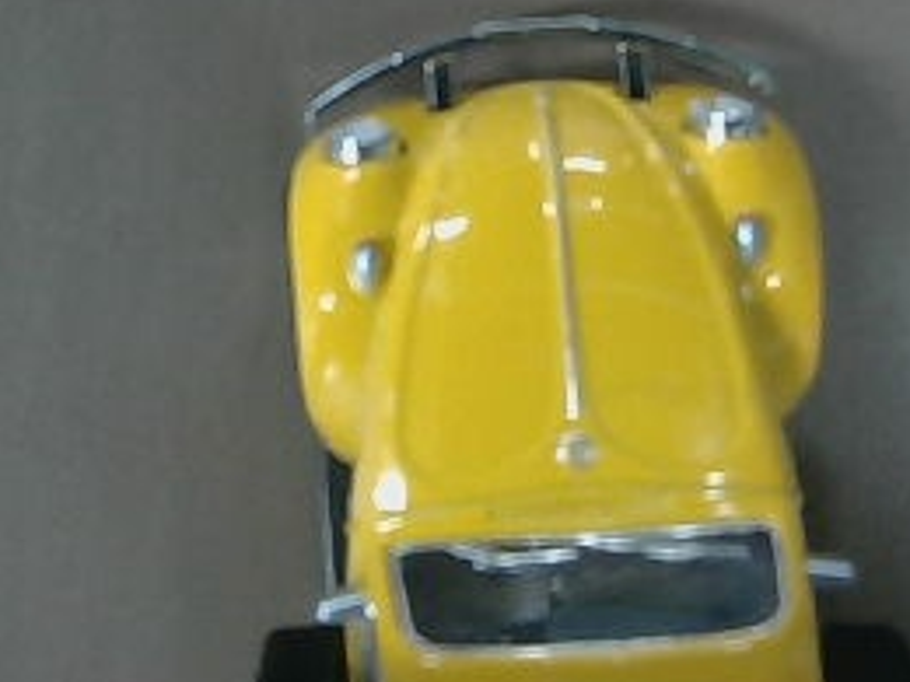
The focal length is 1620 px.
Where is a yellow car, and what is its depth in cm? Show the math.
Location: (558, 271)
Opposite edges: (343, 514), (798, 497)
Size in pixels = sqrt((798 - 343)^2 + (514 - 497)^2) = 455 px
True size: about 3.7 cm
Distance = focal length * true size / size in pixels = 1620 * 3.7 / 455 = 13.2 cm
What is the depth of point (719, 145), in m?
0.143
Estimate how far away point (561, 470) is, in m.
0.130
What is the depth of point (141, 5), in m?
0.163
